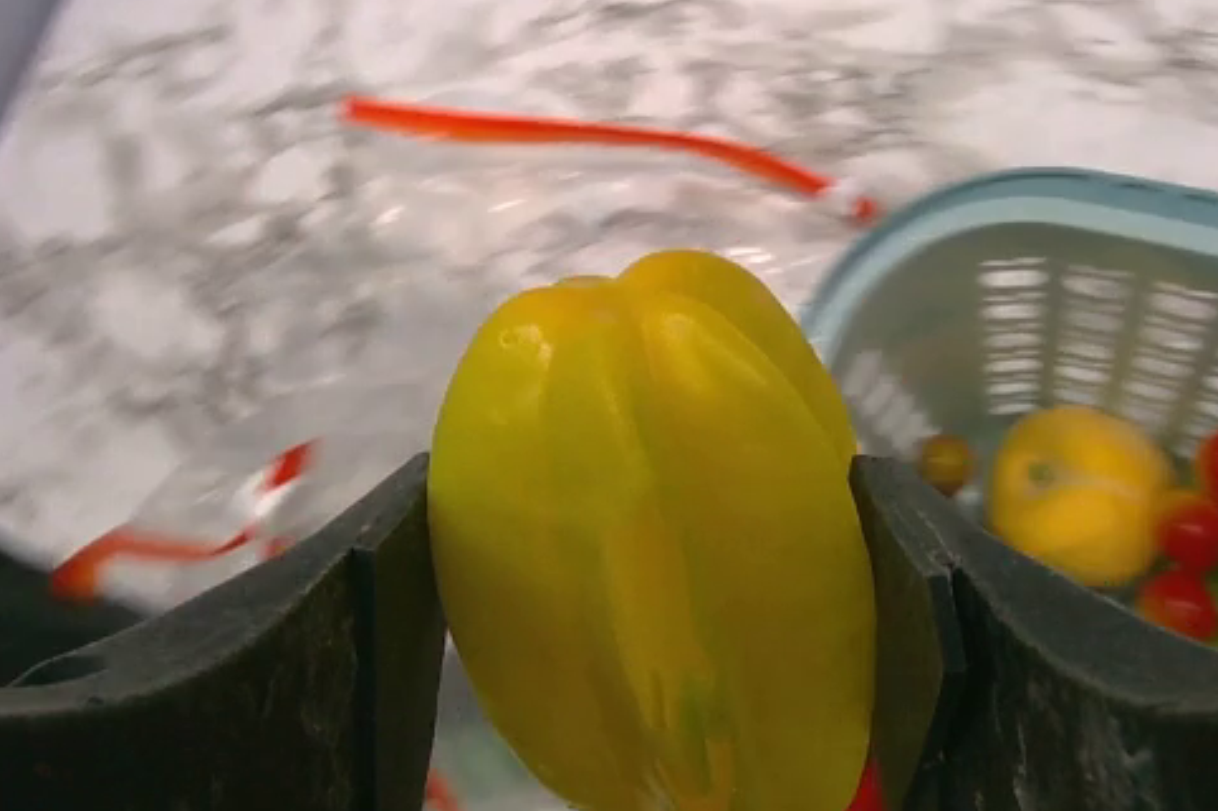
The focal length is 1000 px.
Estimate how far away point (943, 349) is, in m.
0.315
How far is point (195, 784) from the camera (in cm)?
6.6
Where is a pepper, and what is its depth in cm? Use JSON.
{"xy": [658, 584], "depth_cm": 11.4}
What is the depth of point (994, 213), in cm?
25.1
